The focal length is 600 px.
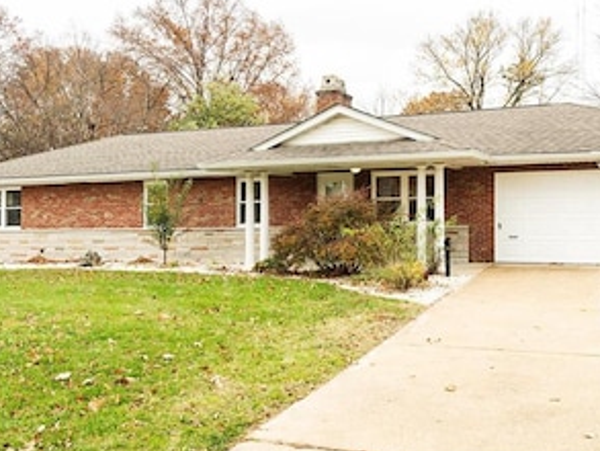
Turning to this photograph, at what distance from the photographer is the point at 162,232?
603 inches

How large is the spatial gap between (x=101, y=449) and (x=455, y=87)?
30.6 meters

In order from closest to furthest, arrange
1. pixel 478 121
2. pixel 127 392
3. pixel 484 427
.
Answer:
pixel 484 427
pixel 127 392
pixel 478 121

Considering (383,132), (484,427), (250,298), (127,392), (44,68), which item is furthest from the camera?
(44,68)

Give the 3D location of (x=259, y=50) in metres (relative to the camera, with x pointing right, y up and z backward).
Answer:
(-2.40, 10.51, -35.46)

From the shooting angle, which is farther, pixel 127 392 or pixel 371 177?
pixel 371 177

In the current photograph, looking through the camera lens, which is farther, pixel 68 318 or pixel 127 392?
pixel 68 318

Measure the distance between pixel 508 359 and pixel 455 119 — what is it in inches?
494

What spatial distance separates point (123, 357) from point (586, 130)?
12.1m

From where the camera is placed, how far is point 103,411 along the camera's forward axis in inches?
194

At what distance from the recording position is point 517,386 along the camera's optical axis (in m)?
5.25

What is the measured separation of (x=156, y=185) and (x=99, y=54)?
72.0ft

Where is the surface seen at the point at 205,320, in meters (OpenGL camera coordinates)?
(-1.19, -1.19, -8.12)

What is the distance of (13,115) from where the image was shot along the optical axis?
106 ft

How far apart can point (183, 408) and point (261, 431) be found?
761mm

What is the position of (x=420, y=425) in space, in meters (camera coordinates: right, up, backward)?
(0.88, -1.41, -4.47)

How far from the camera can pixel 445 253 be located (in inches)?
469

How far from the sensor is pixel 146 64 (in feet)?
114

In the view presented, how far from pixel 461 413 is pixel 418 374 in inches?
41.5

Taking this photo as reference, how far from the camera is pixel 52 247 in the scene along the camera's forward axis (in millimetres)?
18476

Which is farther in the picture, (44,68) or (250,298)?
(44,68)

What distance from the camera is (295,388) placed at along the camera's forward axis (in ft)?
18.0

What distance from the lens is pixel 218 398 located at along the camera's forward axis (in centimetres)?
518
